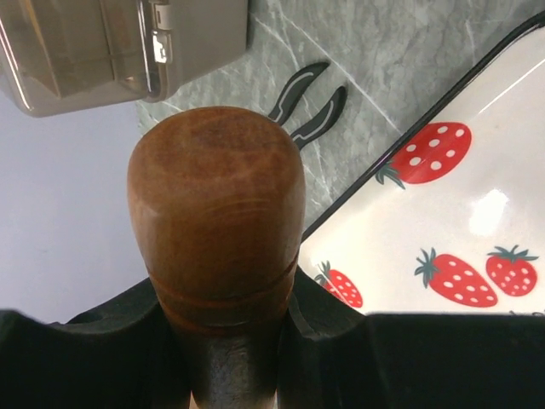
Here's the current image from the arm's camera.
Next, the distance between the brown wooden roller at (x=216, y=196) and the spot at (x=241, y=23). Reply in plain English.
=> About 13 inches apart.
Next, the distance between the spot at (x=392, y=66) and the spot at (x=96, y=210). Reply in plain English.
=> About 23 inches apart.
Next, the distance between the spot at (x=138, y=329) and the spot at (x=14, y=31). Reply in plain English.
=> About 10 inches apart.
Next, the distance between the spot at (x=336, y=372) and the spot at (x=231, y=59). Reply in plain English.
=> About 14 inches apart.
